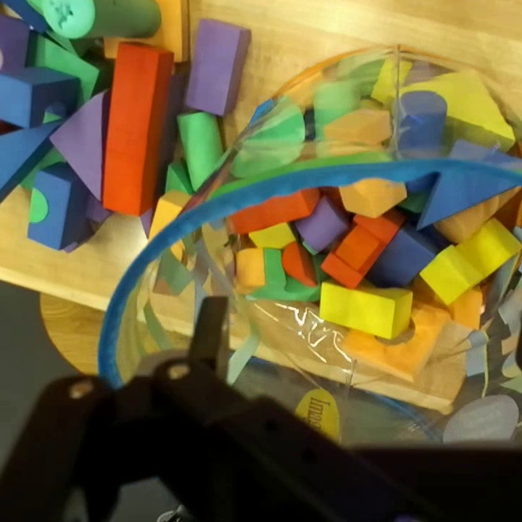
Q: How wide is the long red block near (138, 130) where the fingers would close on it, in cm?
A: 4.6 cm
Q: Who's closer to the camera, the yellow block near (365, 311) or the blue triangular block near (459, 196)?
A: the blue triangular block
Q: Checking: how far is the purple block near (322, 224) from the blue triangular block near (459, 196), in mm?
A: 116 mm
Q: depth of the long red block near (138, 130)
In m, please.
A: 0.465 m
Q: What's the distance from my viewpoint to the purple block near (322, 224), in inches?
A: 18.3 in
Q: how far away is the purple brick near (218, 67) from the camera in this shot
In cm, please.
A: 47.0 cm
